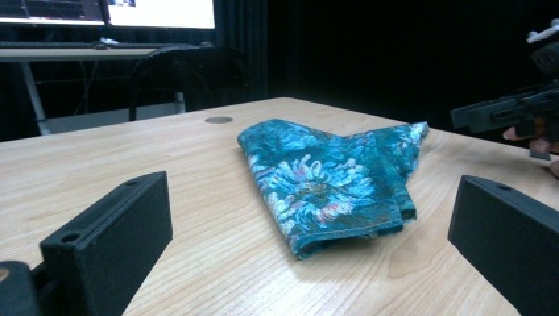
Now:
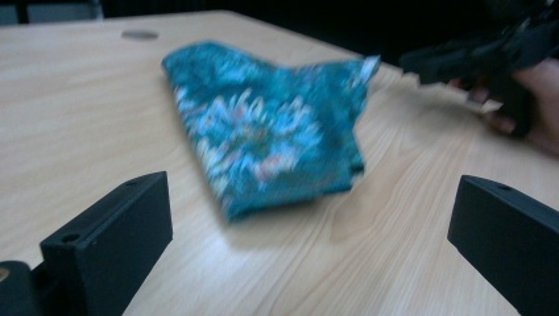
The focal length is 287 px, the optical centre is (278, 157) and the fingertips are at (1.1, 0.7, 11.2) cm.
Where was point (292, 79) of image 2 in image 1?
[346, 144]
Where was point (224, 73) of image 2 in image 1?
[288, 142]
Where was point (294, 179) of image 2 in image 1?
[351, 220]
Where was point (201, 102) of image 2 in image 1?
[270, 165]
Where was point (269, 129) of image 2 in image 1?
[328, 183]
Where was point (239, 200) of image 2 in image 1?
[304, 237]
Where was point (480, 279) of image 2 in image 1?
out of view
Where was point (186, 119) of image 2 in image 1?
[258, 178]
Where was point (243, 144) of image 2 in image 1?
[306, 195]
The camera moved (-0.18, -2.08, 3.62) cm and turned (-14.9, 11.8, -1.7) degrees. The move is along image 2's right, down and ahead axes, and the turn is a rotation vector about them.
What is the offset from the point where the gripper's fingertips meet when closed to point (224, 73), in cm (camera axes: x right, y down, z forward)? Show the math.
In image 1: (288, 142)
Lens distortion: small, but there's too little parallax to triangulate reliably
Depth ≈ 28.0 cm
Right of the camera = (x - centre x) × depth / focal length = (224 - 278) × 28.0 / 287 = -5.3 cm
Down from the camera = (y - centre y) × depth / focal length = (73 - 157) × 28.0 / 287 = -8.2 cm
Offset = (right, down, depth) - fingertips = (-5.3, -8.2, 28.0) - (1.1, 0.7, 11.2) = (-6.4, -8.9, 16.8) cm
Between the fingers? no
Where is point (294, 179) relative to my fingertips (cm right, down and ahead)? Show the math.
In image 1: (351, 220)
Lens distortion: small
With the camera's turn undone = (351, 220) rotated by (14.9, -11.8, 1.7) degrees = (288, 145)
Parallax in y = 145 - 179 = -34 px
Pixels from centre = 145 - 157 = -12 px
Depth = (focal length × move down - pixels from centre × move ahead) / parallax = (287 × (-2.08) - (-12) × 3.62) / (-34) = (-596.96 - (-43.44)) / (-34) = -553.52 / (-34) = 16.3 cm
Right of the camera = (x - centre x) × depth / focal length = (294 - 278) × 16.3 / 287 = 0.9 cm
Down from the camera = (y - centre y) × depth / focal length = (179 - 157) × 16.3 / 287 = 1.2 cm
Offset = (right, down, depth) - fingertips = (0.9, 1.2, 16.3) - (1.1, 0.7, 11.2) = (-0.2, 0.5, 5.1) cm
Between the fingers? no
